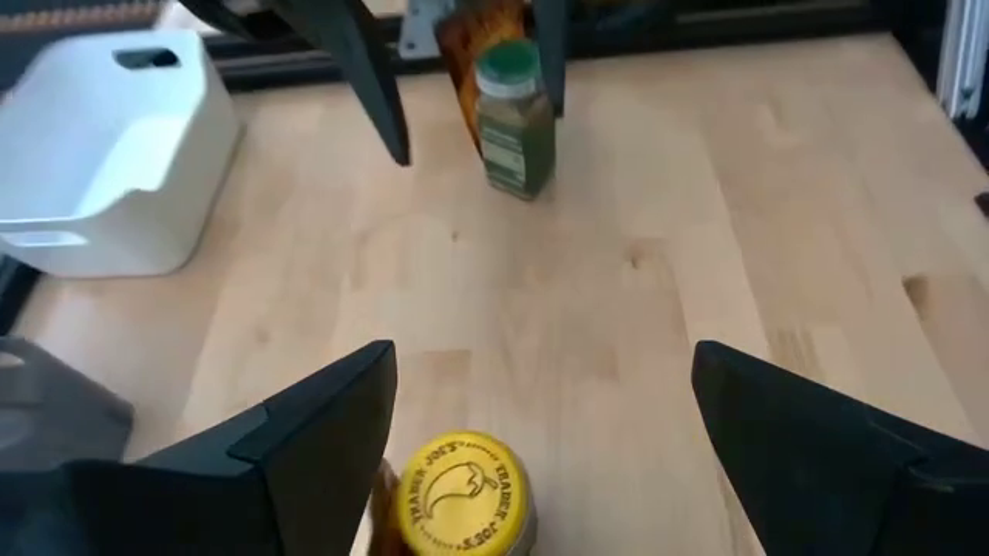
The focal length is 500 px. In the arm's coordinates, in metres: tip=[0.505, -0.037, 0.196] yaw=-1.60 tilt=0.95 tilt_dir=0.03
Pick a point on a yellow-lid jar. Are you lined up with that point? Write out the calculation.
Yellow-lid jar: pixel (462, 494)
Where the gripper would land if lowered vertically: (551, 520)
Gap right in the image: about -0.031 m
Gap up in the image: about -0.007 m, after correcting for the viewing angle (in raw pixels, the point is above the landing spot)
Image right, in the arm's axes = (cos(yaw), sin(yaw)) = (cos(-1.60), sin(-1.60)) = (-0.029, -1.000)
Image up, in the arm's axes = (-sin(yaw), cos(yaw)) = (1.000, -0.029)
Move = gap right * image right + gap up * image up = -0.031 * (-0.029, -1.000) + (-0.007) * (1.000, -0.029) = (-0.006, 0.031) m
New position = tip + move = (0.505, -0.037) + (-0.006, 0.031) = (0.499, -0.006) m
Distance to move = sqrt((-0.006)^2 + 0.031^2) = 0.032 m
Lined up (within 0.02 m)? 0.032 >= 0.02, so no
